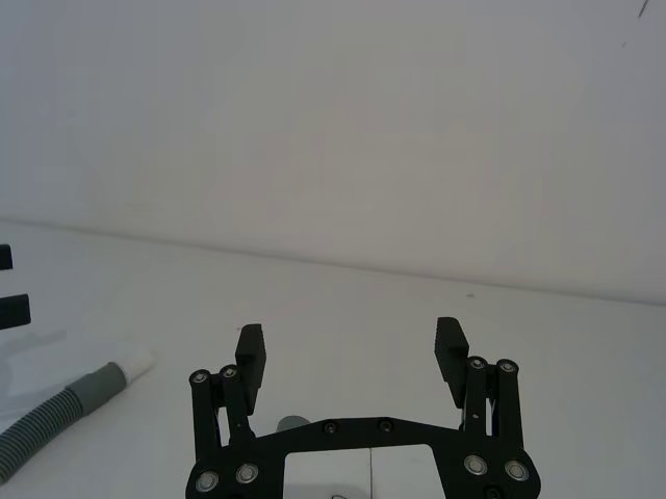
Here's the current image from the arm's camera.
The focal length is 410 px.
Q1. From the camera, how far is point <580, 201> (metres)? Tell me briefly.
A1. From the lens, point <580, 201> is about 0.480 meters away.

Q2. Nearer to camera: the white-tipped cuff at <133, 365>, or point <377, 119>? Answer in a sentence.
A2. Of the white-tipped cuff at <133, 365> and point <377, 119>, the camera is closer to the white-tipped cuff at <133, 365>.

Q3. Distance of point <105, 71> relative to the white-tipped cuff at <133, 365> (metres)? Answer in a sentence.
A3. Measured in 3D, the distance from the white-tipped cuff at <133, 365> to point <105, 71> is 0.364 meters.

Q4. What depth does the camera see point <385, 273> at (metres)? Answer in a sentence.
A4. From where the picture was taken, point <385, 273> is about 0.513 meters away.

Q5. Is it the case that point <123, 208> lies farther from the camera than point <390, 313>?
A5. yep

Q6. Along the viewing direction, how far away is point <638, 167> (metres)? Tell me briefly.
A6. The z-distance from the camera to point <638, 167> is 0.452 meters.

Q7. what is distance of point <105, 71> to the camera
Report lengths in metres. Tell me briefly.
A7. The depth of point <105, 71> is 0.498 meters.

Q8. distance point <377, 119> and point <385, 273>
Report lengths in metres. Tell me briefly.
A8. Between point <377, 119> and point <385, 273>, the distance is 0.187 meters.

